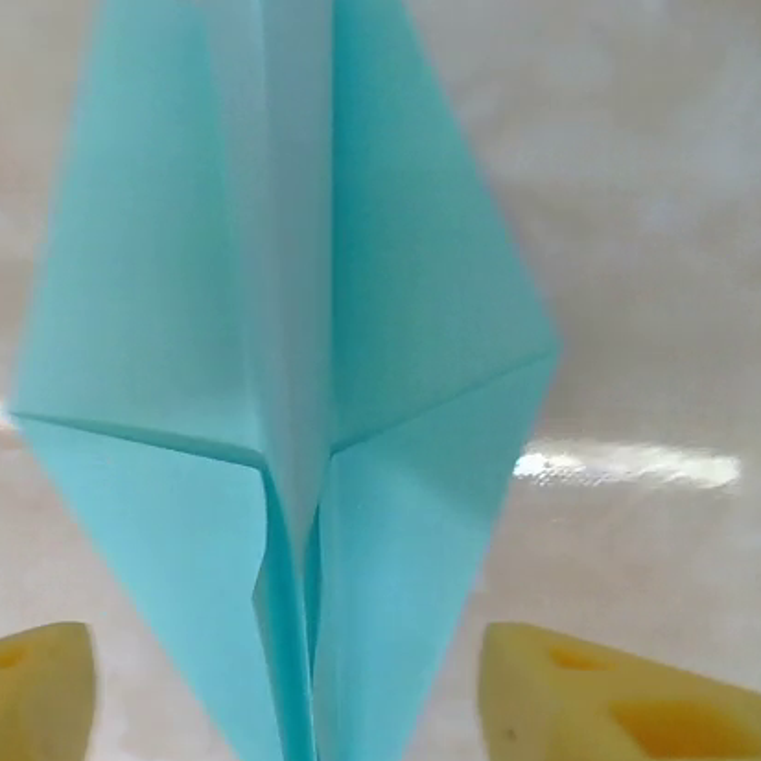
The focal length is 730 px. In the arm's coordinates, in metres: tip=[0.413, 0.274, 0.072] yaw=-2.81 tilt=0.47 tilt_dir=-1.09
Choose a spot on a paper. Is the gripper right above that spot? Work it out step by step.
Paper: at (290, 347)
Where the gripper would land: (308, 554)
Offset right in the image: about -0.004 m
Offset up in the image: about 0.044 m
Image right, in the arm's axes = (cos(yaw), sin(yaw)) = (cos(-2.81), sin(-2.81)) = (-0.946, -0.326)
Image up, in the arm's axes = (-sin(yaw), cos(yaw)) = (0.326, -0.946)
Move = offset right * image right + offset up * image up = -0.004 * (-0.946, -0.326) + 0.044 * (0.326, -0.946) = (0.018, -0.040) m
Target = tip + move = (0.413, 0.274) + (0.018, -0.040) = (0.431, 0.234) m
Distance to move = sqrt(0.018^2 + (-0.040)^2) = 0.044 m
Lined up (within 0.02 m)? 0.044 >= 0.02, so no
